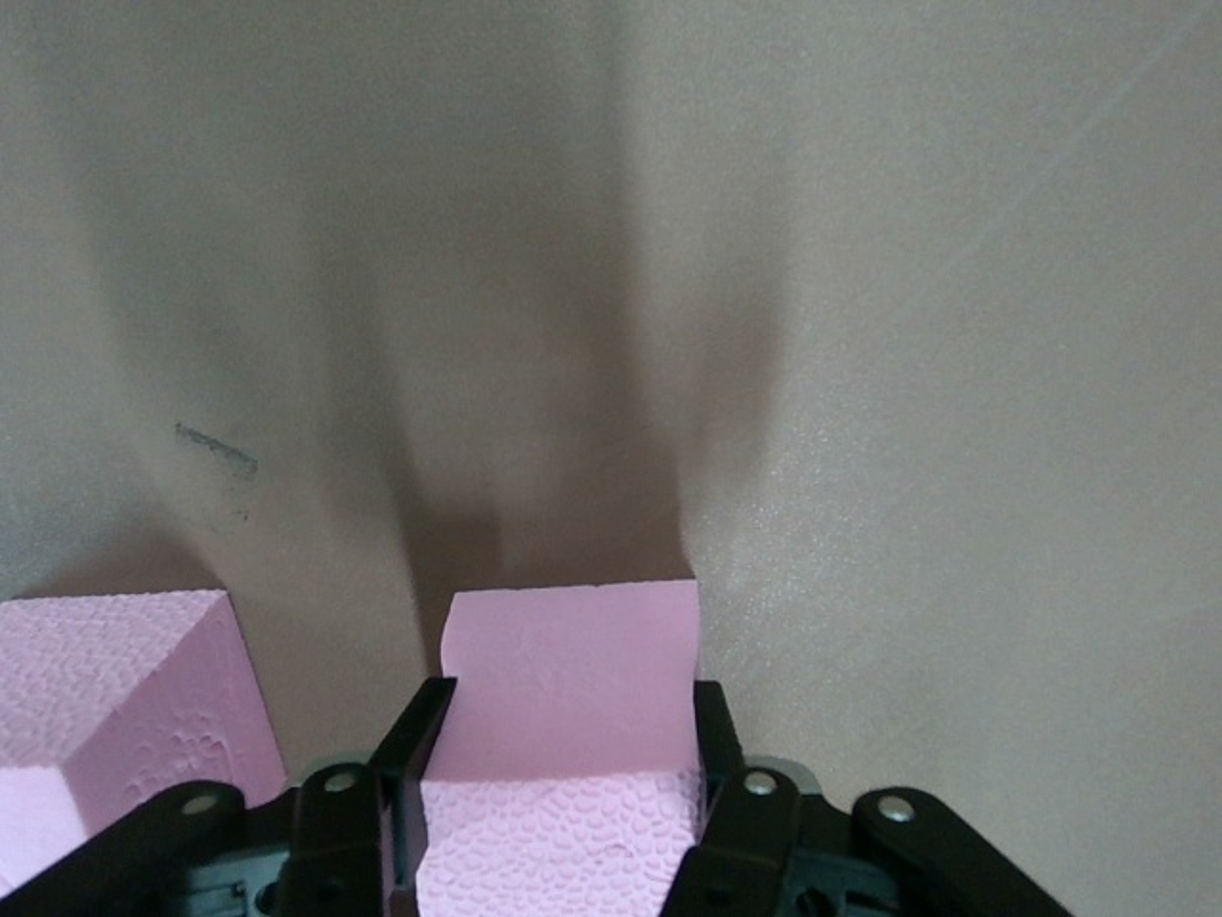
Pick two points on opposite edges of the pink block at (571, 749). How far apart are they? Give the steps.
Actual size ≈ 4.8 cm
Endpoints: (436, 749), (695, 749)
Size in the image = 695 - 436 = 259 px
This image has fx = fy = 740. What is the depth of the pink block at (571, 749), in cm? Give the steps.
Distance from the camera = focal length · actual size / size in the image = 740 · 4.8 / 259 = 13.7 cm
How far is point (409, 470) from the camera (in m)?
0.17
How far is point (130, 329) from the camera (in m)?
0.16
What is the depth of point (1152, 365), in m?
0.16
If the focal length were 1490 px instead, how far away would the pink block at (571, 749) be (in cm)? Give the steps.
Distance from the camera = focal length · actual size / size in the image = 1490 · 4.8 / 259 = 27.6 cm
